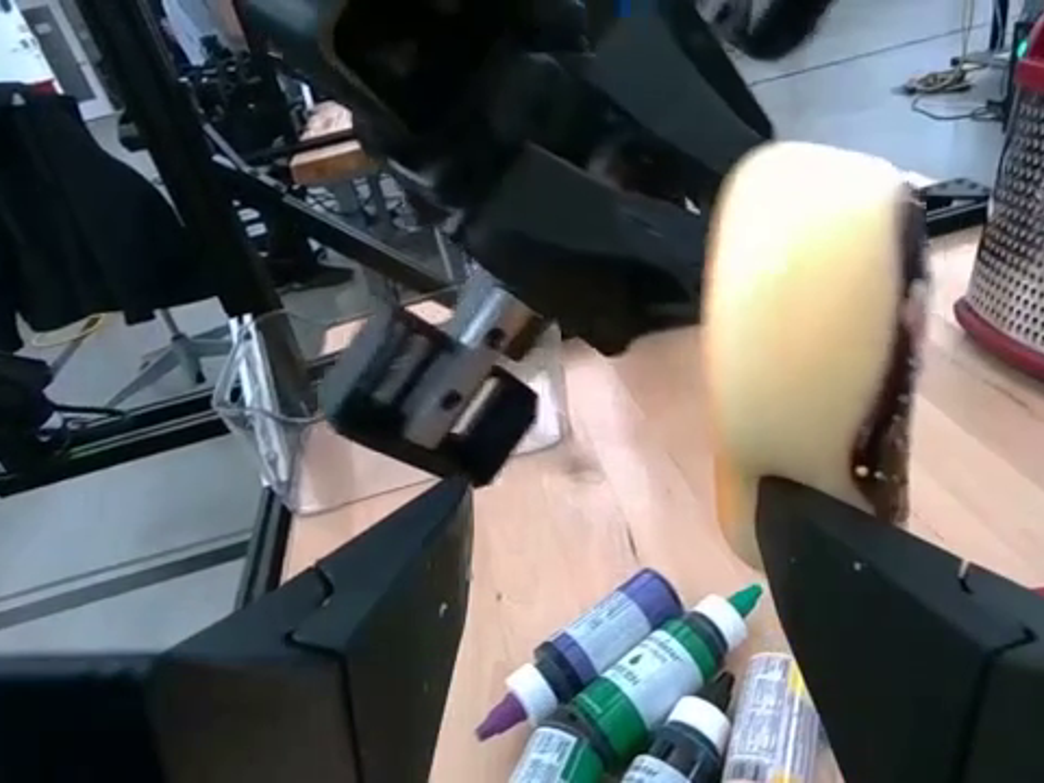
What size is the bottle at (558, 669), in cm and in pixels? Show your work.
Real size ≈ 12.0 cm
Edge pixels: (477, 732), (668, 584)
Size in pixels = sqrt((668 - 477)^2 + (732 - 584)^2) = 242 px
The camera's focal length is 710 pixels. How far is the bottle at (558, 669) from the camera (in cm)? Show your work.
Distance from the camera = focal length * real size / size in pixels = 710 * 12.0 / 242 = 35.2 cm
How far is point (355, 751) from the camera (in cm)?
6.1
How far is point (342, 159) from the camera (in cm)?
167.6
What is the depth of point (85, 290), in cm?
210.7
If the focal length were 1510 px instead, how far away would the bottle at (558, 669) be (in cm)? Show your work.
Distance from the camera = focal length * real size / size in pixels = 1510 * 12.0 / 242 = 74.9 cm
